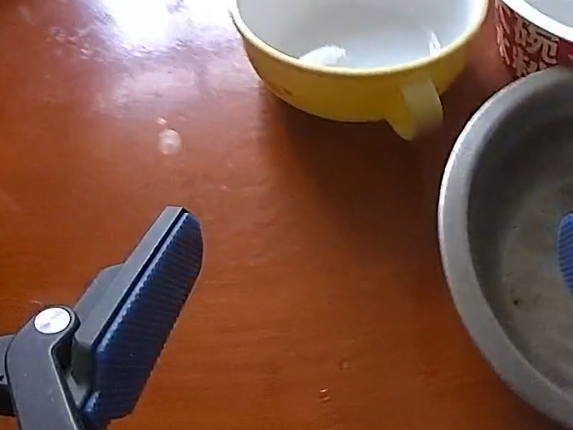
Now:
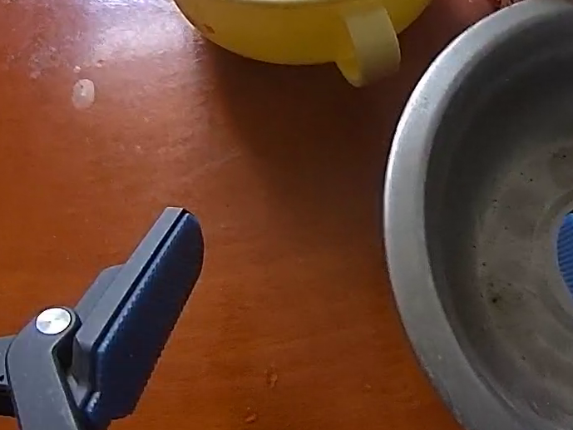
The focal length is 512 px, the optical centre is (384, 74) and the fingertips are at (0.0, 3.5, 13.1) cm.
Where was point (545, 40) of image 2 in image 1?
[555, 101]
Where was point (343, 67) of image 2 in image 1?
[394, 124]
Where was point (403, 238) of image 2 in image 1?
[454, 250]
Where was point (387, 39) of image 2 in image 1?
[433, 103]
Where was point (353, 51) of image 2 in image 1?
[407, 113]
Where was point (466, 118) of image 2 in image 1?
[496, 161]
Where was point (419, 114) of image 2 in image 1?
[461, 159]
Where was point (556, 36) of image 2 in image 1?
[564, 98]
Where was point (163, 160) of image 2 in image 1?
[247, 197]
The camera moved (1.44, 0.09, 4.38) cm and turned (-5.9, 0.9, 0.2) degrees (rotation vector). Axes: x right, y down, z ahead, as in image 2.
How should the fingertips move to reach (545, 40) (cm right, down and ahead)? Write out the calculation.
In image 1: (555, 101)
Lens distortion: small
With the camera's turn undone = (555, 101) rotated by (5.9, -0.9, -0.2) degrees = (546, 48)
Disparity in y = 48 - 40 = 8 px, too small to triangulate
Depth ≈ 14.3 cm
Right of the camera = (x - centre x) × depth / focal length = (545 - 384) × 14.3 / 512 = 4.5 cm
Down from the camera = (y - centre y) × depth / focal length = (40 - 74) × 14.3 / 512 = -0.9 cm
From the fingertips = (right, down, depth) - fingertips = (4.5, -0.9, 14.3) - (0.0, 3.5, 13.1) = (4.5, -4.4, 1.2) cm
Between the fingers? no
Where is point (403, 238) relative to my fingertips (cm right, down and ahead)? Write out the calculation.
In image 1: (454, 250)
Lens distortion: small
With the camera's turn undone = (454, 250) rotated by (5.9, -0.9, -0.2) degrees = (444, 192)
Disparity in y = 192 - 238 = -46 px
Pixels from centre = 192 - 74 = 118 px
Depth = (focal length × move down - pixels from centre × move ahead) / disparity = (512 × 0.09 - 118 × 4.38) / (-46) = (46.08 - 516.84) / (-46) = -470.76 / (-46) = 10.2 cm
Right of the camera = (x - centre x) × depth / focal length = (403 - 384) × 10.2 / 512 = 0.4 cm
Down from the camera = (y - centre y) × depth / focal length = (238 - 74) × 10.2 / 512 = 3.3 cm
From the fingertips = (right, down, depth) - fingertips = (0.4, 3.3, 10.2) - (0.0, 3.5, 13.1) = (0.4, -0.2, -2.9) cm
Between the fingers? maybe
